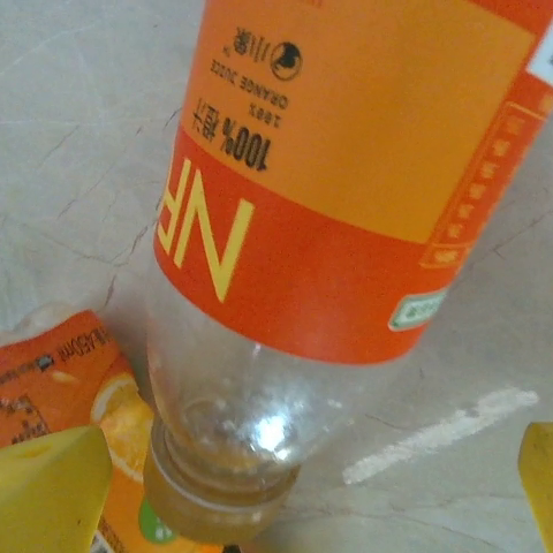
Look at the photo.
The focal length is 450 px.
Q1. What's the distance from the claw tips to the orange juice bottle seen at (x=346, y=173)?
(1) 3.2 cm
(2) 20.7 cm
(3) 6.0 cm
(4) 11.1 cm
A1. 3

